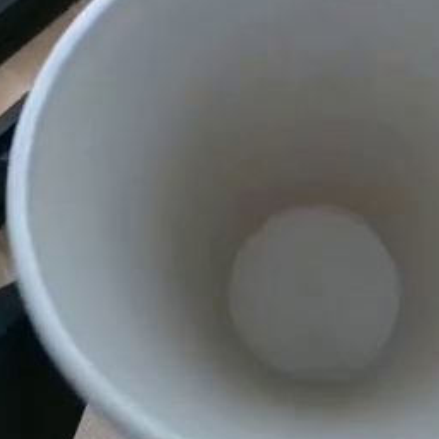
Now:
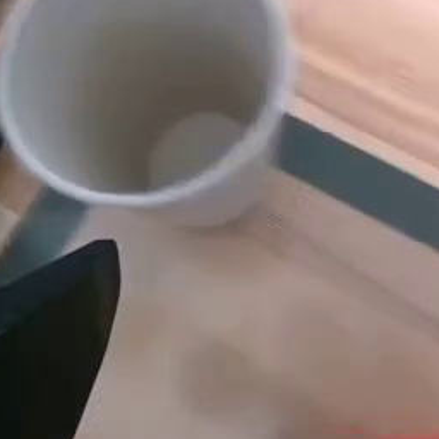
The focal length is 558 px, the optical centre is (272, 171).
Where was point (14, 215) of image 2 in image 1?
hidden
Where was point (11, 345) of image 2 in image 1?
on the gripper
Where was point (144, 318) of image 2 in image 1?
out of view
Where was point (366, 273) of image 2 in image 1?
out of view
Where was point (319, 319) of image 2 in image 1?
out of view
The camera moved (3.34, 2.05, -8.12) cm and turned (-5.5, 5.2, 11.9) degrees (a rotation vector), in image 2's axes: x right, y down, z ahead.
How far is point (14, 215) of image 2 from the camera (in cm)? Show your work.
In image 1: hidden, so can't triangulate
Depth by eye ≈ 26.0 cm
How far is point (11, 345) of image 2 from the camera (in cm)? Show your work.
In image 1: it moves with the camera, so can't triangulate
Depth by eye ≈ 7.0 cm
